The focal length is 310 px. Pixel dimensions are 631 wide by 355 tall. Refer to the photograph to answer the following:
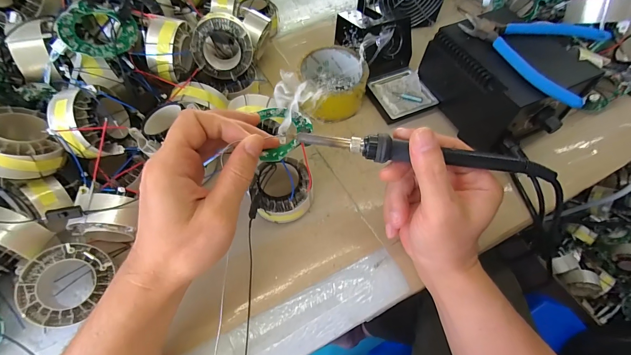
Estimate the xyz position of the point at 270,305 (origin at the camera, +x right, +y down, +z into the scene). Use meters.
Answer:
(-0.042, 0.120, 0.287)

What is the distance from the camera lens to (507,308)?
256mm

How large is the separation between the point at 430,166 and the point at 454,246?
0.225ft

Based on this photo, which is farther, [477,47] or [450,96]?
[450,96]

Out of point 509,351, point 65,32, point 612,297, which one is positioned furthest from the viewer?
point 612,297

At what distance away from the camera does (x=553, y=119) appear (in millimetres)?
319

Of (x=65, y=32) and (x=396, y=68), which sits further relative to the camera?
(x=396, y=68)

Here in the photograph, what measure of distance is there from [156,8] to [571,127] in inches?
21.01

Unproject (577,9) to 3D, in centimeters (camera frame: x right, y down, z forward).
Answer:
(34.0, -21.8, 39.6)

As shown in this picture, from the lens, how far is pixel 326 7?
510 mm

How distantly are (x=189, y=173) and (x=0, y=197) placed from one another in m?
0.213

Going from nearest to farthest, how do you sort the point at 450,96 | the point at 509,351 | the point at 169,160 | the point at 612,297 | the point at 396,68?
the point at 169,160, the point at 509,351, the point at 450,96, the point at 396,68, the point at 612,297

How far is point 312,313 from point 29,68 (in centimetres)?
34.7

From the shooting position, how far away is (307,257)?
0.307 meters

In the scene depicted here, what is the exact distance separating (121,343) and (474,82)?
38.2 cm

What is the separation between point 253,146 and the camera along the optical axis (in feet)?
0.730

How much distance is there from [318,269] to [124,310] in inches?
6.44

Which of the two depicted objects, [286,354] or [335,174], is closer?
[286,354]

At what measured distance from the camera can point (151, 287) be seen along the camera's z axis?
0.663 feet

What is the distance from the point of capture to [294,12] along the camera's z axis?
506 mm

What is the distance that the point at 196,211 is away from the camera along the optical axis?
0.197 m

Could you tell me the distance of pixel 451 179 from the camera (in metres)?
0.251

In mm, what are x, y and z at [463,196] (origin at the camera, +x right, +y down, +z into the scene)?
(112, 15, 231)
